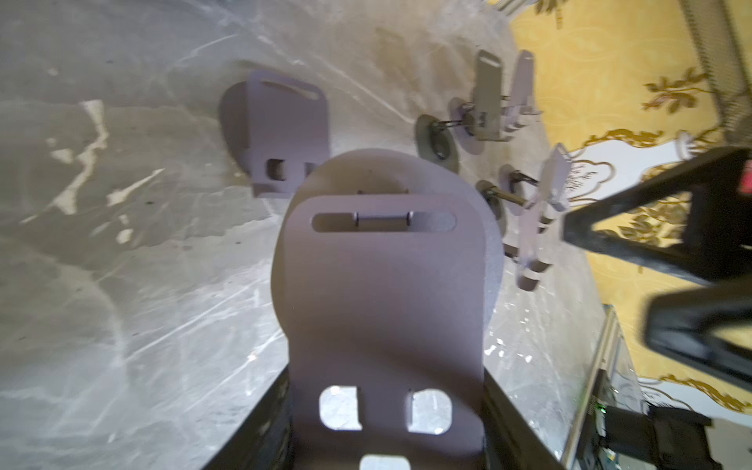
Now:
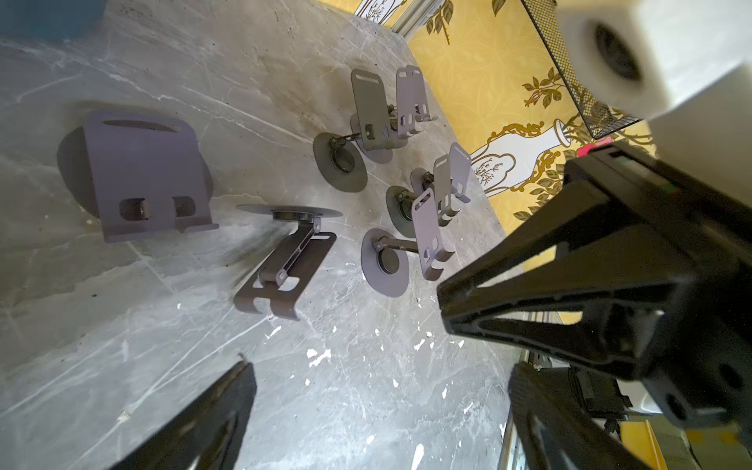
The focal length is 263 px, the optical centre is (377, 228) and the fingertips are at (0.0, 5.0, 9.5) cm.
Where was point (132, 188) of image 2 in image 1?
[277, 148]
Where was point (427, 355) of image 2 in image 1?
[496, 363]
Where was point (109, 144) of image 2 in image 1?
[265, 104]
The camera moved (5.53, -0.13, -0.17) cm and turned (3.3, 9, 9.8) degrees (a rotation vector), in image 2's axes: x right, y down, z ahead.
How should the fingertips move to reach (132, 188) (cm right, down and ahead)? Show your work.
In image 1: (277, 148)
Lens distortion: small
With the camera's turn undone = (277, 148) rotated by (-3.3, -9, -9.8) degrees = (216, 181)
Disparity in x = 216 - 132 = 84 px
Pixels from centre = 216 - 377 = -161 px
Depth = (focal length * move right - pixels from centre * move ahead) / disparity = (263 * 5.53 - (-161) * (-0.17)) / 84 = (1454.39 - 27.37) / 84 = 1427.02 / 84 = 17.0 cm
Right of the camera: about -15.9 cm
Down from the camera: about -2.4 cm
Offset = (right, down, depth) - fingertips = (-15.9, -2.4, 17.0) - (0.0, 5.0, 9.5) = (-15.9, -7.4, 7.5) cm
Between the fingers? no
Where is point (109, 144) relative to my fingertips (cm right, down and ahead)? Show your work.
In image 1: (265, 104)
Lens distortion: small
With the camera's turn undone = (265, 104) rotated by (-3.3, -9, -9.8) degrees = (196, 137)
Disparity in x = 196 - 109 = 87 px
Pixels from centre = 196 - 377 = -181 px
Depth = (focal length * move right - pixels from centre * move ahead) / disparity = (263 * 5.53 - (-181) * (-0.17)) / 87 = (1454.39 - 30.77) / 87 = 1423.62 / 87 = 16.4 cm
Right of the camera: about -16.8 cm
Down from the camera: about -4.9 cm
Offset = (right, down, depth) - fingertips = (-16.8, -4.9, 16.4) - (0.0, 5.0, 9.5) = (-16.8, -9.9, 6.9) cm
Between the fingers? no
